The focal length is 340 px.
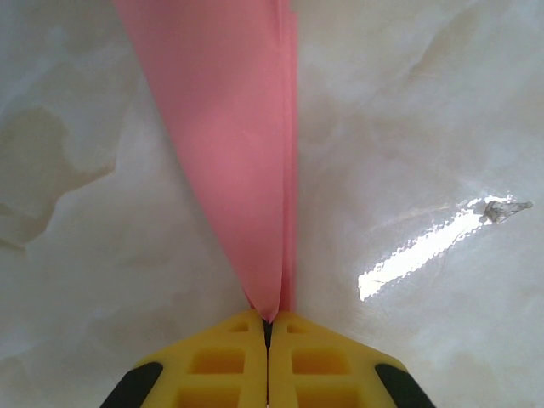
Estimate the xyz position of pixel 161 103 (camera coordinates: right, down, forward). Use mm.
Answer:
(-26, -26, 84)

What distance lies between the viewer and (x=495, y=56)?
83 mm

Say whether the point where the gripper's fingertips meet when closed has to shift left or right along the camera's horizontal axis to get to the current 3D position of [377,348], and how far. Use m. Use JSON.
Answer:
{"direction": "right", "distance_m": 0.032}

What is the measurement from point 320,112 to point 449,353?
0.079 metres

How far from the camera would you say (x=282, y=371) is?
61 mm

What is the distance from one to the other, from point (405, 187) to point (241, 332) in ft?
0.183

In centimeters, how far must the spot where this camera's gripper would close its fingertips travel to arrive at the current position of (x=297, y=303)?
1.0

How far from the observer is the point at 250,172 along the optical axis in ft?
0.280

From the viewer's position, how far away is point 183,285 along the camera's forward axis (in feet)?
0.305

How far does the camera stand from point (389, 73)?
0.084 metres

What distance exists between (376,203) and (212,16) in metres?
0.062

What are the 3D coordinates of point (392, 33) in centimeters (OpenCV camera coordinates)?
(3.1, -4.3, 8.2)

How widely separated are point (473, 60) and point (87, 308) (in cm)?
12.3

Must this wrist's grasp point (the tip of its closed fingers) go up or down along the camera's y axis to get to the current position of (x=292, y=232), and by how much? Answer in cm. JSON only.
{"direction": "up", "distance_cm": 2.7}

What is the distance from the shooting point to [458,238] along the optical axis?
91mm

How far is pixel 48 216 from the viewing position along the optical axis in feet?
0.294

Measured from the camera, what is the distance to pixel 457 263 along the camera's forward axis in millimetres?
92

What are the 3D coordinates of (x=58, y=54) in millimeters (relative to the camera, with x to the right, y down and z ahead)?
(-52, -38, 83)

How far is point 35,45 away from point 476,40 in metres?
0.110

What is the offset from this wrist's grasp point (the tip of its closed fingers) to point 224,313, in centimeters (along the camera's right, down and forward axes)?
(-1.3, -0.4, 0.1)

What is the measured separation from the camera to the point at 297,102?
8.5 centimetres

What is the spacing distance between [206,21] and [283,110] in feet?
0.090
